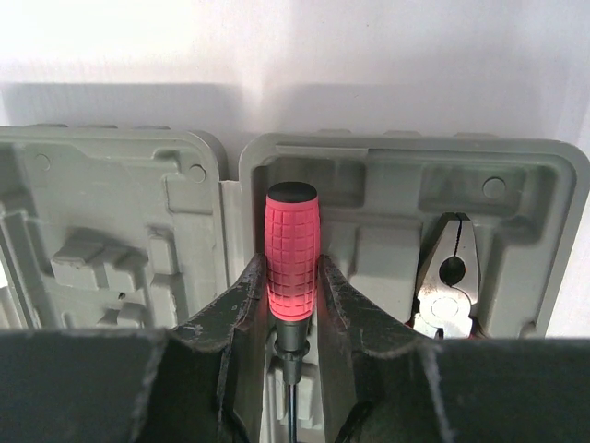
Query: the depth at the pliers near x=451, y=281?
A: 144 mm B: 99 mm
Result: A
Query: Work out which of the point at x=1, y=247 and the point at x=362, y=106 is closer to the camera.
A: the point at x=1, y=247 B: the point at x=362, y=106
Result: B
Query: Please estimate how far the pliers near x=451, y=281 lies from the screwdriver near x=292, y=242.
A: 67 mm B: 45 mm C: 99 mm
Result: A
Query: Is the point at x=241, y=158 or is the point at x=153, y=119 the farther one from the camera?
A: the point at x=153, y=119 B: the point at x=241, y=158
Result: A
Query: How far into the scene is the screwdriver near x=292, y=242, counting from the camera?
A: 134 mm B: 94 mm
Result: A
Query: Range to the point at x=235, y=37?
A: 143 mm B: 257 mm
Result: A
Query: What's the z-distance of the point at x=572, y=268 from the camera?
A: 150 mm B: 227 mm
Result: A
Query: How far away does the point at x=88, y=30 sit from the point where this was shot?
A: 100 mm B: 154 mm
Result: B
